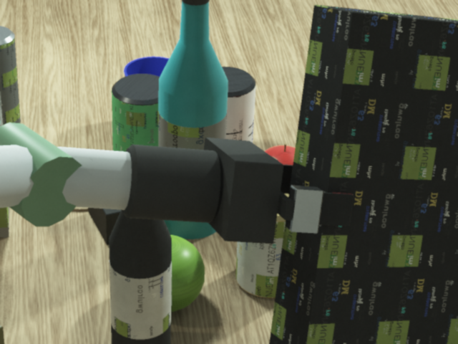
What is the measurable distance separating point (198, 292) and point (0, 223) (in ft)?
0.85

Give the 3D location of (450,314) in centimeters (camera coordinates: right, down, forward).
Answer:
(17.4, 11.2, 92.3)

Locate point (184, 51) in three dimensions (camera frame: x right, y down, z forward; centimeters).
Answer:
(-4.7, -12.8, 125.0)

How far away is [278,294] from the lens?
90.8 cm

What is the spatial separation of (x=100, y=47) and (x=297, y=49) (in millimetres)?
294

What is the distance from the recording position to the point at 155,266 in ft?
3.63

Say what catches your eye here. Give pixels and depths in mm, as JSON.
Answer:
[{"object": "bottle", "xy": [140, 281], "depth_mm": 1111}]

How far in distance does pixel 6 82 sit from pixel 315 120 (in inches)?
28.50

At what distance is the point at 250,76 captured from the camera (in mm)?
1461

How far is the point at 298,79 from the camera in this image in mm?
1689

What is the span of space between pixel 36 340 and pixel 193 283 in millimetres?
171

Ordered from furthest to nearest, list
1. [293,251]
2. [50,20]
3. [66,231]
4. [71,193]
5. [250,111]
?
[50,20] > [250,111] > [66,231] > [293,251] > [71,193]

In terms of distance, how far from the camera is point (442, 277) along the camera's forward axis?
0.91 metres

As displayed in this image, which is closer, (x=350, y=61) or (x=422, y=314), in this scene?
(x=350, y=61)

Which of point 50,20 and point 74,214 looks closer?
point 74,214

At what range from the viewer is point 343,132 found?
0.84m

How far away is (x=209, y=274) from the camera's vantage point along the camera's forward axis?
4.282 feet

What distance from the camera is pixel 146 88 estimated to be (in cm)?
142.6
